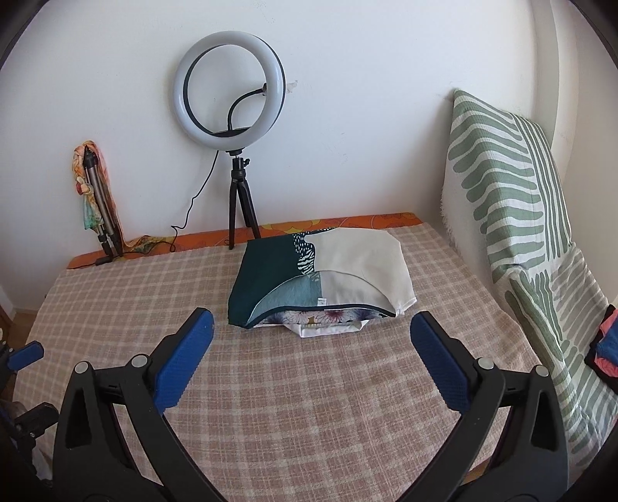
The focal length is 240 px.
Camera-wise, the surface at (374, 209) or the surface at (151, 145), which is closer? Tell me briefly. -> The nearer one is the surface at (151, 145).
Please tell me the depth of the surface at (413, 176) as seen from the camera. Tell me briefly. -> 23.9 inches from the camera.
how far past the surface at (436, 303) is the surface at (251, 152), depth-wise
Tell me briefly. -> I'd say 3.8 inches.
